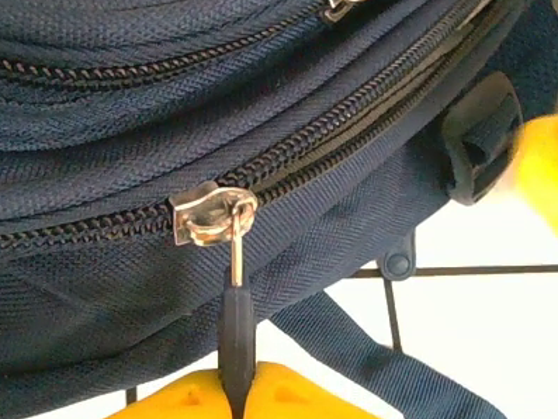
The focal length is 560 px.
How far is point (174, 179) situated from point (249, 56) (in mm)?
29

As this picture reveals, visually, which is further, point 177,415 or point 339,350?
point 339,350

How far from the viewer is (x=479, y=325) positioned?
0.761ft

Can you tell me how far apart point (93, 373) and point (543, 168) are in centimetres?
11.1

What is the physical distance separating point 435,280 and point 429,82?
0.107 metres

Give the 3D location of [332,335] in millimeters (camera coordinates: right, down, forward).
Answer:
(19, 45, 204)

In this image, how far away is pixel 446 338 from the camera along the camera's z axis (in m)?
0.225

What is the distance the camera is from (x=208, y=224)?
10.6cm

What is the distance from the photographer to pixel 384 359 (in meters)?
0.208

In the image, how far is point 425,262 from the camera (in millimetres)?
232

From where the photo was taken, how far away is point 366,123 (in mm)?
133

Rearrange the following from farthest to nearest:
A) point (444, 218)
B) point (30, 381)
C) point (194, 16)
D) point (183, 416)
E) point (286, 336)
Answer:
point (444, 218) > point (286, 336) > point (30, 381) > point (194, 16) > point (183, 416)

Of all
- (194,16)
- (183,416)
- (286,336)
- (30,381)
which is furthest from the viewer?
(286,336)

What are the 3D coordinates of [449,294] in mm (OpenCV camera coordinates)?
(68, 34, 231)

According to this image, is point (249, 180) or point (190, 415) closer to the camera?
point (190, 415)

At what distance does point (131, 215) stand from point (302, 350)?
11.1 cm

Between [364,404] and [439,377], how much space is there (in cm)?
3.1

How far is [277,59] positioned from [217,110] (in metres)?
0.018

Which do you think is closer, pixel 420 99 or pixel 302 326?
pixel 420 99

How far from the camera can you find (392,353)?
210 mm

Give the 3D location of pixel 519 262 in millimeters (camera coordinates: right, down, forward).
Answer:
(103, 23, 249)

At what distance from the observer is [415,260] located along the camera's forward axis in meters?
0.225

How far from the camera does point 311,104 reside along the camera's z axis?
122 millimetres
